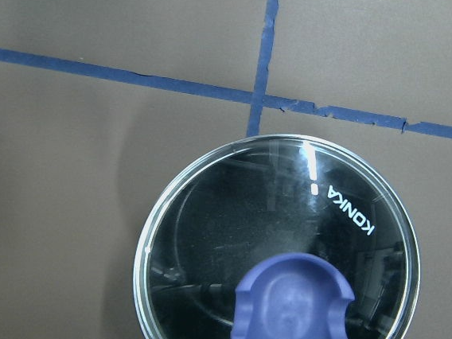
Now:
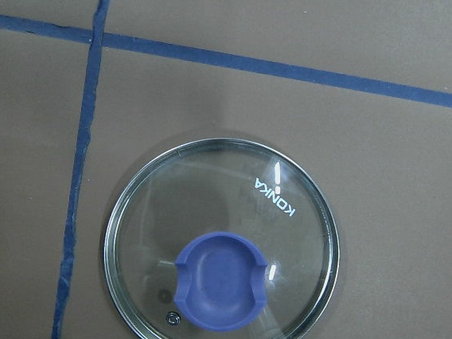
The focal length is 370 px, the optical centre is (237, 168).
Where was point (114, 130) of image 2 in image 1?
out of view
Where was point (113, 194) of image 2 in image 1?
out of view
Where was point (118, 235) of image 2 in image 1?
out of view
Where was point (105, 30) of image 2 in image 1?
out of view
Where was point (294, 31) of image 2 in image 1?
out of view
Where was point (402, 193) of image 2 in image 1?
[40, 156]
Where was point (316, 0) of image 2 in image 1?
out of view
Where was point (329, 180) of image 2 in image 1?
out of view
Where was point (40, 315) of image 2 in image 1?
out of view
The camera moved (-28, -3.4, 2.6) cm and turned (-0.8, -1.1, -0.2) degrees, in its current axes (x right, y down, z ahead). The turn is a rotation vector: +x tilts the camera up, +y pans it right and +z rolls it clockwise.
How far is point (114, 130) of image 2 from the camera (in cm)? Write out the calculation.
In image 1: out of view, so can't triangulate
Estimated depth ≈ 27.1 cm
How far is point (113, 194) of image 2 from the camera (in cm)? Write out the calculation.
In image 1: out of view, so can't triangulate
Estimated depth ≈ 27.5 cm
